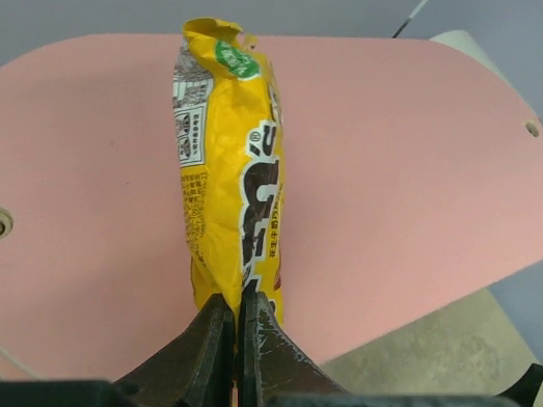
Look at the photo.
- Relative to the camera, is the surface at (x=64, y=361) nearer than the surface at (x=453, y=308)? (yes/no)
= yes
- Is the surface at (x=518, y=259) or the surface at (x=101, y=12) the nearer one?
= surface at (x=518, y=259)
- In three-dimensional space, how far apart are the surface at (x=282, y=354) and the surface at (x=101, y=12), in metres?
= 0.409
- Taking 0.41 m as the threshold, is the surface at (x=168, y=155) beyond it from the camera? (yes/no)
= no
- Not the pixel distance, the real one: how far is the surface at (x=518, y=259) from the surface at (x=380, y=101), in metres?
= 0.127
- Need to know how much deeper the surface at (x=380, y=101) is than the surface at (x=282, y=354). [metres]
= 0.194
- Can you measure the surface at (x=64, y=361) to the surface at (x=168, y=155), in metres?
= 0.094
